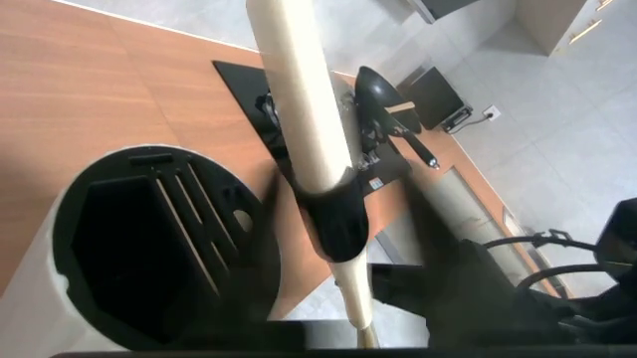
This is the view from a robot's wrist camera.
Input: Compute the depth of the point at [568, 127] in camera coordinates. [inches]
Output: Close to 68 inches.
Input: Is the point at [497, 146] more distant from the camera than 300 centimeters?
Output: nope
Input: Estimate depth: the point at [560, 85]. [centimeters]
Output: Estimated at 172 centimeters.
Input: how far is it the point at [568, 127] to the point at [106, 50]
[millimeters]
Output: Roughly 2088 millimeters.
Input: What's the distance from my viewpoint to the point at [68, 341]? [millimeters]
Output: It's 159 millimeters away.
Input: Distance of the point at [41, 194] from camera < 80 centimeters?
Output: yep
